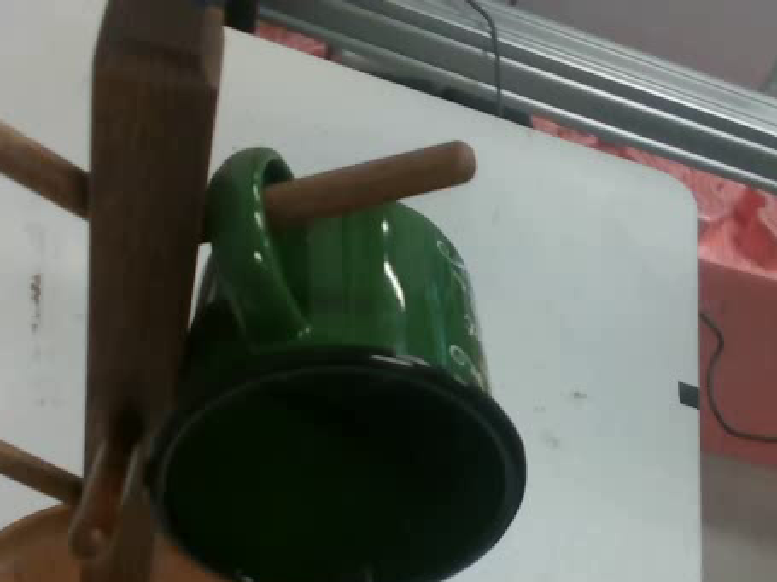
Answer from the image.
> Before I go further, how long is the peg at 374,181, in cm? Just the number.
4.5
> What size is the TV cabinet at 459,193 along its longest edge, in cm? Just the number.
TV cabinet not found.
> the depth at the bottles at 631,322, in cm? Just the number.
No bottles in view.
